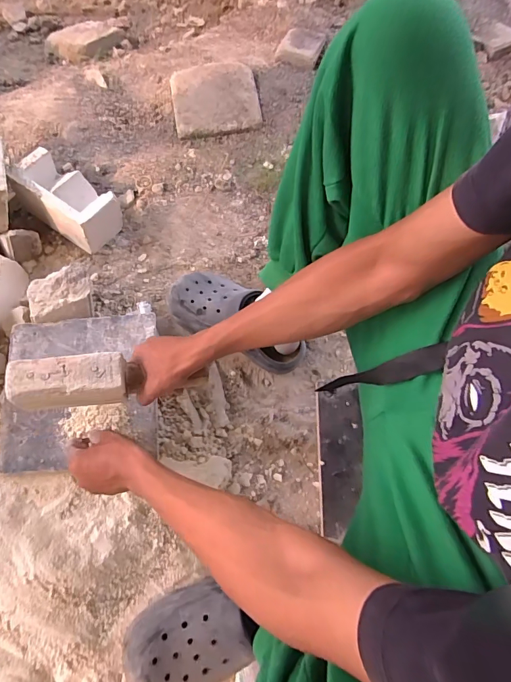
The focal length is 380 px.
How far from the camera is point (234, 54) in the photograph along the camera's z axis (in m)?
1.030

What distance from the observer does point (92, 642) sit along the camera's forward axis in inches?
19.11

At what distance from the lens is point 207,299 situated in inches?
26.60

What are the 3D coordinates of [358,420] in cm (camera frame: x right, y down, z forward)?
(14.4, 11.5, 57.8)

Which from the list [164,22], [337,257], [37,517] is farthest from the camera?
[164,22]

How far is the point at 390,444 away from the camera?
0.404 meters

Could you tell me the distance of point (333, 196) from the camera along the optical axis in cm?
42.2

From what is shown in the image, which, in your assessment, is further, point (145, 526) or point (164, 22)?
point (164, 22)

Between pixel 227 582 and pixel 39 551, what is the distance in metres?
0.346

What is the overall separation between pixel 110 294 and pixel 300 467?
19.01 inches

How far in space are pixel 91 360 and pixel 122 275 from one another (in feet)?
1.145

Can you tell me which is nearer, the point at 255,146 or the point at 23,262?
the point at 23,262

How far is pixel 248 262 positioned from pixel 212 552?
1.872ft

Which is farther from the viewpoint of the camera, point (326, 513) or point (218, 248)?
point (218, 248)

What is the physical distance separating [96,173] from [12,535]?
723 mm

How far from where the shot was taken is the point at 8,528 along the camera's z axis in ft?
1.663

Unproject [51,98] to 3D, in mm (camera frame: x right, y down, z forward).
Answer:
(-503, -597, 873)

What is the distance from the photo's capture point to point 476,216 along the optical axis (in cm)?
29.8

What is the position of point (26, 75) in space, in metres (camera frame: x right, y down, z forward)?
(-0.701, -0.812, 1.075)

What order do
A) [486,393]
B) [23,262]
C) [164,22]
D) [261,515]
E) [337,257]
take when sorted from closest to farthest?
[486,393]
[261,515]
[337,257]
[23,262]
[164,22]

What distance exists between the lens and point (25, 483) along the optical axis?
0.552 m

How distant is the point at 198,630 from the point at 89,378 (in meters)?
0.343

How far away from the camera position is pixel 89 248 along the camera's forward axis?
73.7cm
